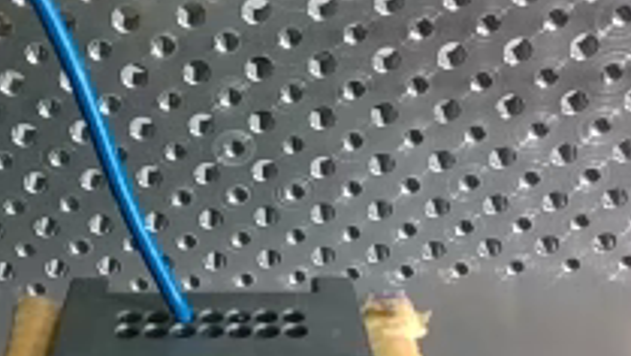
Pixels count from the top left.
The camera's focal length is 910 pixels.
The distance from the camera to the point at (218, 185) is three hundred twelve millimetres.
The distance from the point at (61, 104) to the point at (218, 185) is sixty-one millimetres.
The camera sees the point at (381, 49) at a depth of two hundred ninety-two millimetres.
